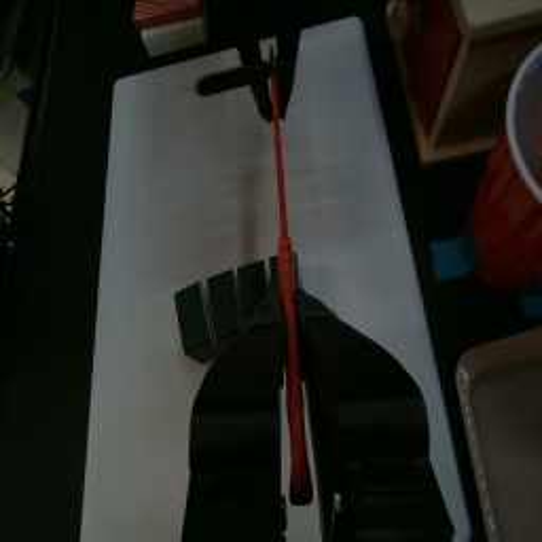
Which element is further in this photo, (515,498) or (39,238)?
(39,238)

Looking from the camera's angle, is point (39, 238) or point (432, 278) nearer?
point (432, 278)

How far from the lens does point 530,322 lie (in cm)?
25.2

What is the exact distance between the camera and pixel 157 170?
13.85 inches

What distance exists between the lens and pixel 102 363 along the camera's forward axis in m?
0.295

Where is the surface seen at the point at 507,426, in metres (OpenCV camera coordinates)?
(0.167, 0.083, 0.233)

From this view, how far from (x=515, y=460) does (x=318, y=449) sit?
0.661 ft

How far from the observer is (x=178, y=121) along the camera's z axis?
1.205 ft

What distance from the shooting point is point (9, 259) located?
0.347 meters

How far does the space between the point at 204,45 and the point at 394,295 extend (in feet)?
1.024

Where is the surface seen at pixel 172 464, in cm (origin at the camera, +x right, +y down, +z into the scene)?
(-7.9, 11.4, 26.0)

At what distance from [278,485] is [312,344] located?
3.4cm

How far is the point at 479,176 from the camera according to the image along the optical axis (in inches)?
11.58

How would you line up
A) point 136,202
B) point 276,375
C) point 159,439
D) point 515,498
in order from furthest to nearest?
1. point 136,202
2. point 159,439
3. point 515,498
4. point 276,375

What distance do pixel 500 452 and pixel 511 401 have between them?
0.095 ft

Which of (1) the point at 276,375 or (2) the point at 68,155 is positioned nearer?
(1) the point at 276,375

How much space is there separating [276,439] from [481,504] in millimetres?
224

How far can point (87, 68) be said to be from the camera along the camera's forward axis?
41.9 centimetres

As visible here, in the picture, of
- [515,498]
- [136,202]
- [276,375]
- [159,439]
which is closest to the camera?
[276,375]

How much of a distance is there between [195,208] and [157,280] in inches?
2.54

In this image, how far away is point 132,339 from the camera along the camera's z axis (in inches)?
11.70

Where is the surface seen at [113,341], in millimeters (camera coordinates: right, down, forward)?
(-145, 48, 299)

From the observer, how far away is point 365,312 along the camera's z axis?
274 millimetres
